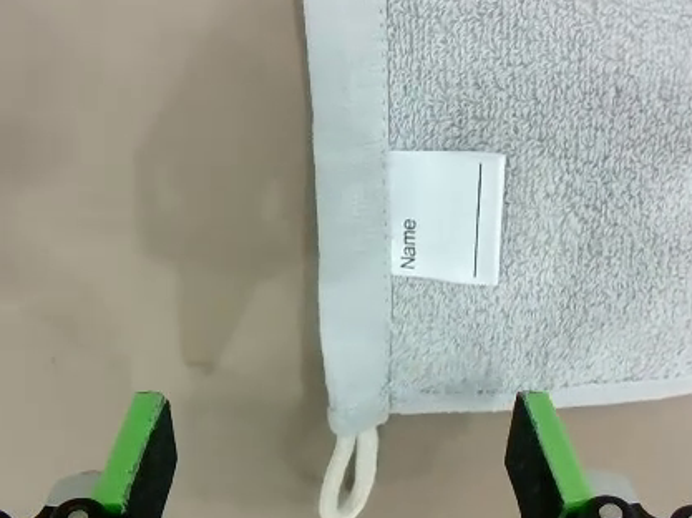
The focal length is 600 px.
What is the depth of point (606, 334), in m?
0.153
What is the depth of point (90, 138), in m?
0.140
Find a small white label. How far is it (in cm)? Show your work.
Location: (447, 195)
Edge pixels: (390, 213), (500, 219)
Apparent size = sqrt((500 - 390)^2 + (219 - 213)^2) = 110 px
True size ≈ 2.7 cm
Depth = focal length * true size / apparent size = 600 * 2.7 / 110 = 14.7 cm
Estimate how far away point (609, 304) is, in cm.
14.9
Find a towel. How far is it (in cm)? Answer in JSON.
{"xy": [606, 19], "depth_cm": 12.3}
